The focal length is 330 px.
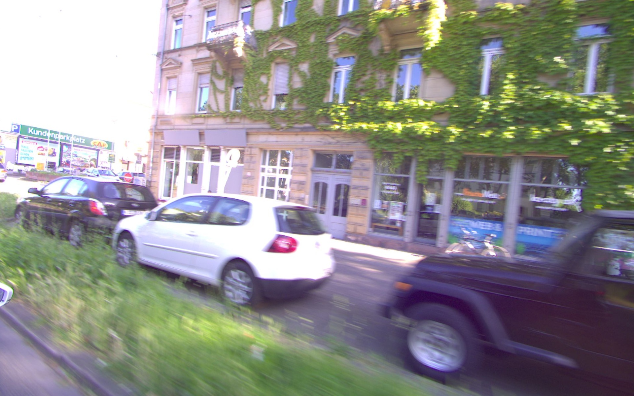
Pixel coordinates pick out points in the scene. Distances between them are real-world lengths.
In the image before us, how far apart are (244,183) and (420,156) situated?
8121mm

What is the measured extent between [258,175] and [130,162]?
141 ft

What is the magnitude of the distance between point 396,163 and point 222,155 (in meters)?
8.95

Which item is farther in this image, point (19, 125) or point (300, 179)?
point (19, 125)

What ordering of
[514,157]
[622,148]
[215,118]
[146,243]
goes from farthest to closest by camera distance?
[215,118]
[514,157]
[622,148]
[146,243]

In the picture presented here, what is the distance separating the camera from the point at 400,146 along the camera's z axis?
451 inches

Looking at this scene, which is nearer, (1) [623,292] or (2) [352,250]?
(1) [623,292]

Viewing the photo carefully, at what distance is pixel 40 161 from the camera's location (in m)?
29.3

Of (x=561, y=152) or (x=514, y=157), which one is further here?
(x=514, y=157)

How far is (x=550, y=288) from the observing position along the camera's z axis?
9.12ft

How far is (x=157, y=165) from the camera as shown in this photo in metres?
18.7

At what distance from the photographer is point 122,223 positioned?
18.8ft

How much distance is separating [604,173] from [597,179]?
238 mm

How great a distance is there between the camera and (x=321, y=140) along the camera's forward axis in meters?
13.3

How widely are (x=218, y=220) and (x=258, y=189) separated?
10527 mm

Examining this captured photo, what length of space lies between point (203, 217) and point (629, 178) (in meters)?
10.5

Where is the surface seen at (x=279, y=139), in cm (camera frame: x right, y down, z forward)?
(-172, -288, 1438)

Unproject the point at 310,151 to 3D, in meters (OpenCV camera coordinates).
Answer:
(-0.34, -2.21, 13.61)

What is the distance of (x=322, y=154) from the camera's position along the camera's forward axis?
14334 millimetres

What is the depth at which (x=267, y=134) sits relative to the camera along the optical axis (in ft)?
48.1

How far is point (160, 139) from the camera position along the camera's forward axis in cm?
1867

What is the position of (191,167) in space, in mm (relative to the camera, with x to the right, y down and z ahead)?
(-7153, -2111, 18305)

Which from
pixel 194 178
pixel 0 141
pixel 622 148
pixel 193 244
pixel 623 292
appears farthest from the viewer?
pixel 0 141
